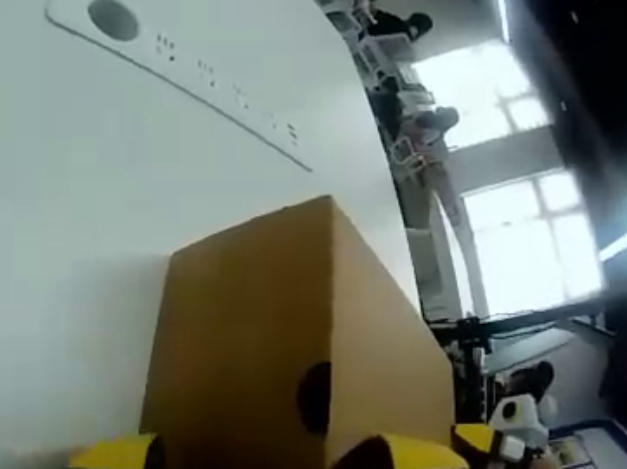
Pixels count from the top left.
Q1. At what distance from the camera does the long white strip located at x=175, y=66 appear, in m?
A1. 0.212 metres.

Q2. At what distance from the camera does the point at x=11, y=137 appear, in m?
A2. 0.101 metres.

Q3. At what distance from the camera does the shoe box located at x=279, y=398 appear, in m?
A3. 0.100 metres.

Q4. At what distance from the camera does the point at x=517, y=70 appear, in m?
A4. 4.589 metres.

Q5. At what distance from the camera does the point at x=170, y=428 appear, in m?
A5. 0.108 metres.

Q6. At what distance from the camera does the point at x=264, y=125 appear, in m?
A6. 0.299 metres.

